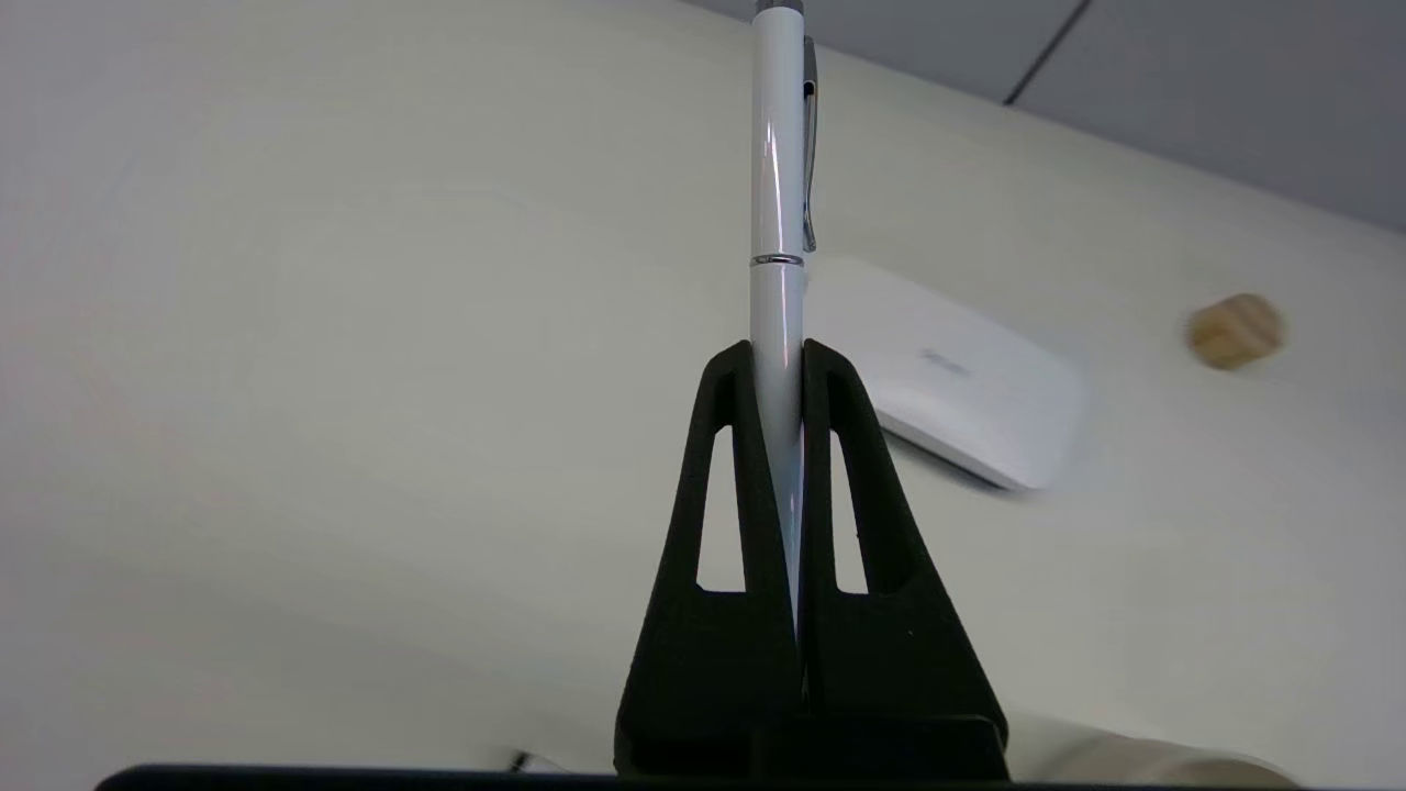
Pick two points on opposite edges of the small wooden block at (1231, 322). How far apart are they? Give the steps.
True size ≈ 3.3 cm
Opposite edges: (1222, 300), (1248, 363)
Size in the image = √((1248 - 1222)² + (363 - 300)²) = 68 px
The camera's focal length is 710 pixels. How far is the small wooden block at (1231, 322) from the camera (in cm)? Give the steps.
Distance = focal length × true size / size in the image = 710 × 3.3 / 68 = 34.5 cm
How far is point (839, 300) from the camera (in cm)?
33.0
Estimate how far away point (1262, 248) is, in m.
0.394
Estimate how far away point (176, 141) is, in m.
0.332
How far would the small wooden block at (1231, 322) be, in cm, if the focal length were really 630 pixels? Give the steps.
Distance = focal length × true size / size in the image = 630 × 3.3 / 68 = 30.6 cm
